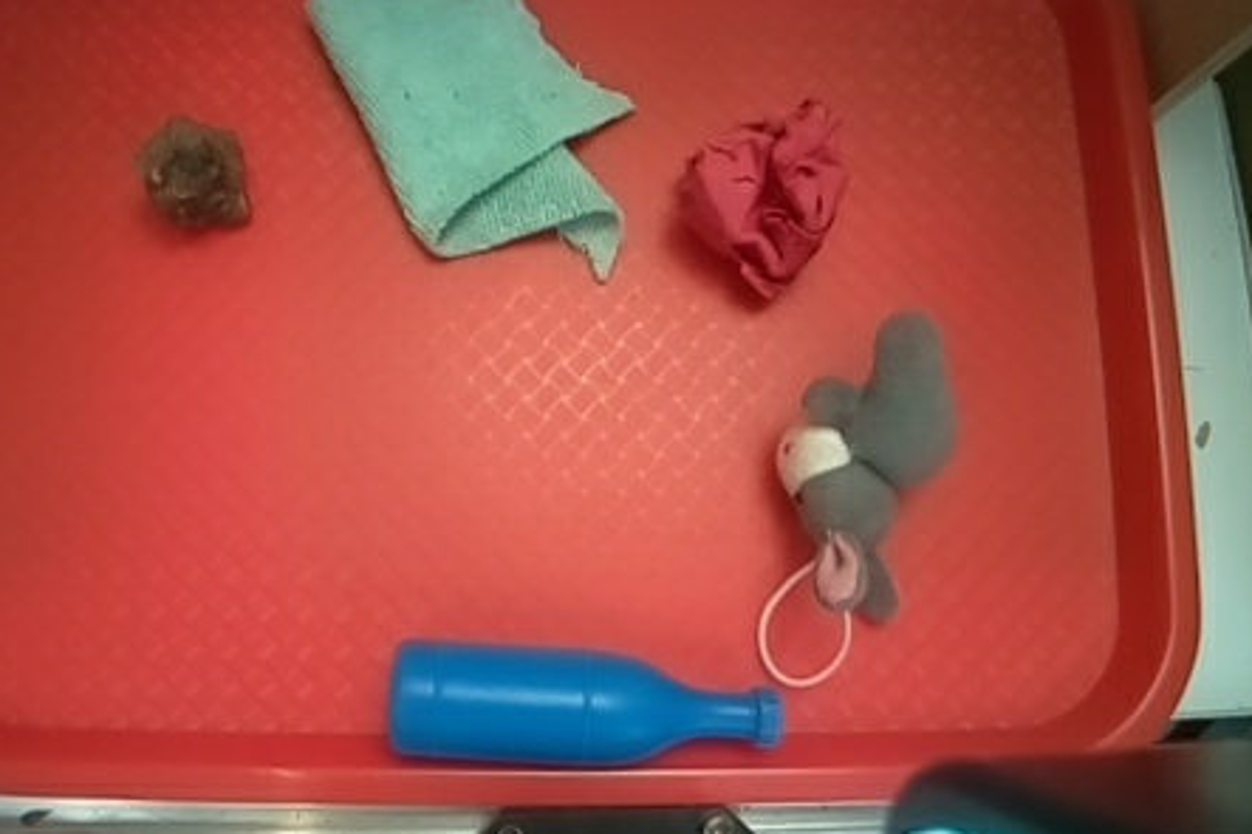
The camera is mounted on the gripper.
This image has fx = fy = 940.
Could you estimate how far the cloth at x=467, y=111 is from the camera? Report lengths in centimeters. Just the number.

28.4

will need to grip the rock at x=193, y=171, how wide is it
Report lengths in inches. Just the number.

1.2

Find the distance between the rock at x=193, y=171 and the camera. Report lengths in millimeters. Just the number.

262

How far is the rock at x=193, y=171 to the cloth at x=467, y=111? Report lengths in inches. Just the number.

3.3

